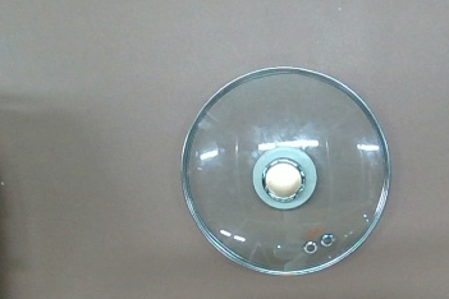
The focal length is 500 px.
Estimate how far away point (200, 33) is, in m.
0.55
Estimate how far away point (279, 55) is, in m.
0.55
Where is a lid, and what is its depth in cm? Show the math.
Location: (287, 171)
Endpoints: (183, 171), (389, 171)
Size in the image = 389 - 183 = 206 px
Actual size ≈ 23.7 cm
Depth = focal length * actual size / size in the image = 500 * 23.7 / 206 = 57.5 cm
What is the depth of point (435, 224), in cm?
57.6
